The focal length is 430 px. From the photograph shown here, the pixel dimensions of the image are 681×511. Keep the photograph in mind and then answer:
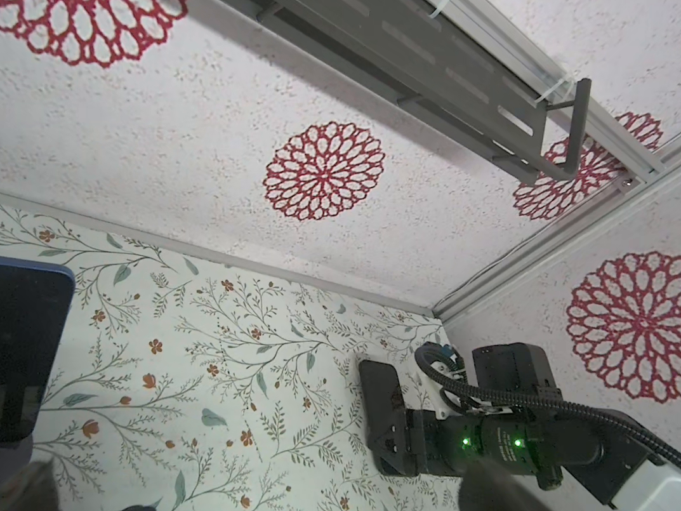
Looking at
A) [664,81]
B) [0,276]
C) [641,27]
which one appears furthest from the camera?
[664,81]

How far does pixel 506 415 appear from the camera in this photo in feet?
1.57

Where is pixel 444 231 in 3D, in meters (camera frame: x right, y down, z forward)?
(0.167, -0.040, 0.758)

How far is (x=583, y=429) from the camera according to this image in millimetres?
422

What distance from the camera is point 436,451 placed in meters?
0.52

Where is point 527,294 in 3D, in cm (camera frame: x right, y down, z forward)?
(33.7, 6.6, 86.7)

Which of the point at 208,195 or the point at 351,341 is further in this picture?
the point at 351,341

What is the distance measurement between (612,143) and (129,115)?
2.043 feet

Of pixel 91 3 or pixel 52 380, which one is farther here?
pixel 52 380

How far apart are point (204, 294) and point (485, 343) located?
1.982 feet

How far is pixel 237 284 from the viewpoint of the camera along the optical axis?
1.922 feet

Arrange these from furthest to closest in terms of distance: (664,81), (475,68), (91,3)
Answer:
(664,81) → (475,68) → (91,3)

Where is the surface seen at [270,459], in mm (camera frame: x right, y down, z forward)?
(-82, 211, 473)

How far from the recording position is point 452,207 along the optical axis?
71.8 cm

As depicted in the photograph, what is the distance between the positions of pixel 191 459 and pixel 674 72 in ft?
2.36

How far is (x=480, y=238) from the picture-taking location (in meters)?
0.81

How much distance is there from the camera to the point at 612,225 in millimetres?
778

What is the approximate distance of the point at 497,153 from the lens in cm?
48.9

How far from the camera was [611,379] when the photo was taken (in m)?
0.75

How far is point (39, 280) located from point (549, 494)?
0.83 meters

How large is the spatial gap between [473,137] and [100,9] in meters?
0.38

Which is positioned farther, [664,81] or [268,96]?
[664,81]

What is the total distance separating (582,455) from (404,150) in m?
0.37
